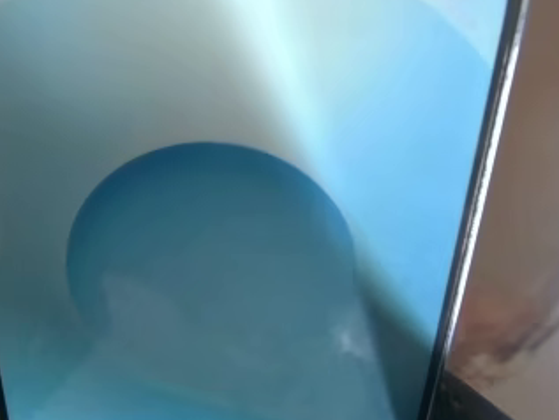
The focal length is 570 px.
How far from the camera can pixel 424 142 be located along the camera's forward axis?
0.077 meters

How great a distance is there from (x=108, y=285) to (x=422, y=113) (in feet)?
0.163

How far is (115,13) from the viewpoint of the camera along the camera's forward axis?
68 millimetres

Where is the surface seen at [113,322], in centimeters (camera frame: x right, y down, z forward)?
(-2.5, 1.7, 8.5)

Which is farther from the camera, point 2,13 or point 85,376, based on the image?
point 85,376

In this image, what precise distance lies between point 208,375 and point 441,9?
0.205 ft

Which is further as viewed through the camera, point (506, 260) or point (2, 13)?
point (506, 260)

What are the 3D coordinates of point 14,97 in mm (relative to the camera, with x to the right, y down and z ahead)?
(-34, -15, 70)

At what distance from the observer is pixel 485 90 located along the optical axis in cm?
7.4

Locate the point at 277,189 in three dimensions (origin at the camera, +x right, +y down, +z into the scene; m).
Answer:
(0.000, -0.003, 0.079)

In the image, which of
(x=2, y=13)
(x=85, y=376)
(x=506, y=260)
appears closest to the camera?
(x=2, y=13)

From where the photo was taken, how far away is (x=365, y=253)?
0.084 m

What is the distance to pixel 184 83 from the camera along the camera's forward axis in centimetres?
7.2

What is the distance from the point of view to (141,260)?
0.267 feet

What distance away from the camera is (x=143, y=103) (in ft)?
0.238

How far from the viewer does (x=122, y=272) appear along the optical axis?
8.2 cm

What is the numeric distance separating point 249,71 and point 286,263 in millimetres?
28

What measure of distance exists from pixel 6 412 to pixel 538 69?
0.870 metres

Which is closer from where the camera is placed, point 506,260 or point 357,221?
point 357,221

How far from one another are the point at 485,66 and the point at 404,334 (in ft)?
0.132

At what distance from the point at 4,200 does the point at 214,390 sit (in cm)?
4.4

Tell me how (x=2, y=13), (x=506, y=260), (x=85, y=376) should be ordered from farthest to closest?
(x=506, y=260) > (x=85, y=376) > (x=2, y=13)

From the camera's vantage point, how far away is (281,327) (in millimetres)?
88
